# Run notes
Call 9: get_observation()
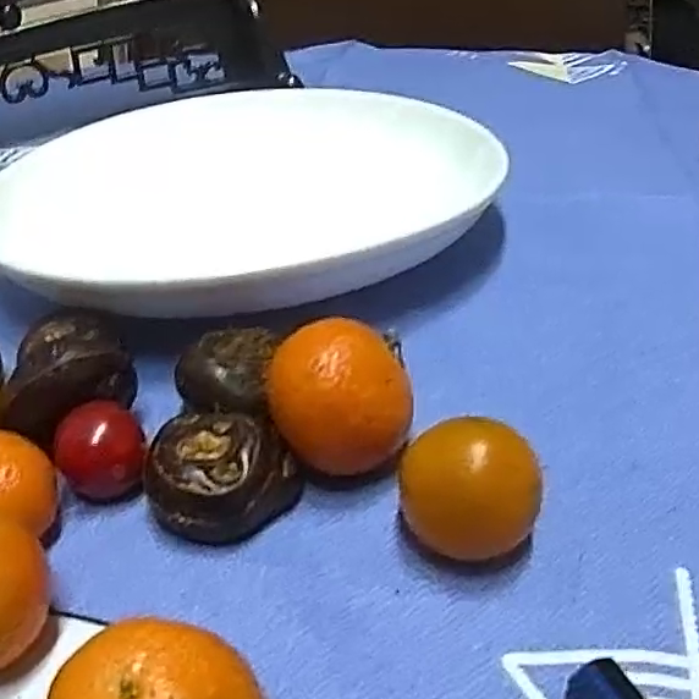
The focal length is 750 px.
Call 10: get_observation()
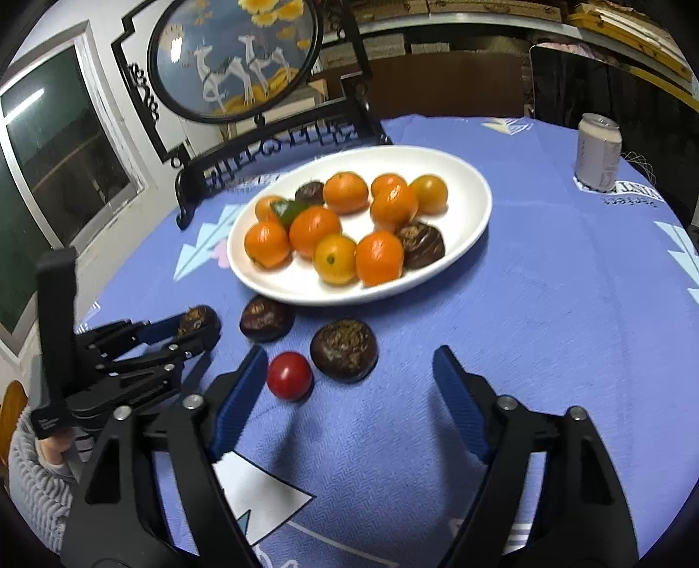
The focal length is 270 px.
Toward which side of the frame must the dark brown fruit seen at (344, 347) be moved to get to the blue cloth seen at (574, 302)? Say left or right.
right
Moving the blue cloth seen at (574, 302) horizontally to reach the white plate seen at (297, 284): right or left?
left
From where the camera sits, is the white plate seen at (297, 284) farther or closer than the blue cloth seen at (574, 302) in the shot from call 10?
farther
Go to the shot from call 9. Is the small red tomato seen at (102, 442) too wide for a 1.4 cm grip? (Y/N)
Y
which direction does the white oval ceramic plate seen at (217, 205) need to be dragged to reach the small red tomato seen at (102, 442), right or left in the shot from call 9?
left
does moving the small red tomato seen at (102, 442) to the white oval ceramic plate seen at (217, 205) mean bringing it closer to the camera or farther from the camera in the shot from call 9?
farther
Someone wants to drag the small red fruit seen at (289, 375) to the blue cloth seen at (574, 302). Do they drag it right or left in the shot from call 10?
right
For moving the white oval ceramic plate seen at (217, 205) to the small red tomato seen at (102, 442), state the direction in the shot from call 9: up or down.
down
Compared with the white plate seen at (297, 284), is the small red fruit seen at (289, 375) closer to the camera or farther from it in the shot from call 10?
closer
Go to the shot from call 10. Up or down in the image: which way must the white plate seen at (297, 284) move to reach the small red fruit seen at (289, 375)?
down
